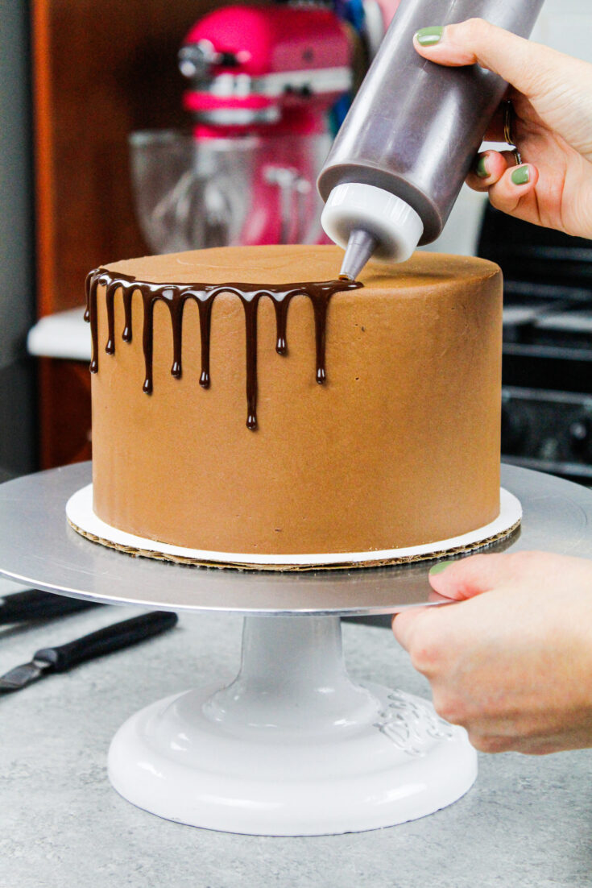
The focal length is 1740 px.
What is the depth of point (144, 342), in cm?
84.0
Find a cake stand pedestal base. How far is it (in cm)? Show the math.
Position in the image: (290, 744)
Edge pixels: (112, 744), (471, 747)
Apparent size = sqrt((471 - 112)**2 + (747 - 744)**2) = 359 px
True size ~ 18.5 cm
Depth = focal length * true size / apparent size = 1740 * 18.5 / 359 = 89.7 cm
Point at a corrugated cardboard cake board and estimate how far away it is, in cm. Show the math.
Position in the image: (286, 562)
Edge pixels: (69, 523), (510, 533)
Apparent size = sqrt((510 - 69)**2 + (533 - 523)**2) = 441 px
True size ~ 21.7 cm
Depth = focal length * true size / apparent size = 1740 * 21.7 / 441 = 85.6 cm
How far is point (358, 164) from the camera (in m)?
0.823
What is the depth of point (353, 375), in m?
0.826
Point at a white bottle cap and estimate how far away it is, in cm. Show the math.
Position in the image: (373, 219)
Edge pixels: (327, 200), (419, 238)
Apparent size = sqrt((419 - 327)**2 + (238 - 200)**2) = 100 px
True size ~ 4.8 cm
Depth = focal length * true size / apparent size = 1740 * 4.8 / 100 = 83.5 cm
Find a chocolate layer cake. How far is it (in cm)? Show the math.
Position in the image: (294, 399)
Edge pixels: (95, 395), (496, 402)
Apparent size = sqrt((496 - 95)**2 + (402 - 395)**2) = 401 px
True size ~ 19.4 cm
Depth = focal length * true size / apparent size = 1740 * 19.4 / 401 = 84.2 cm
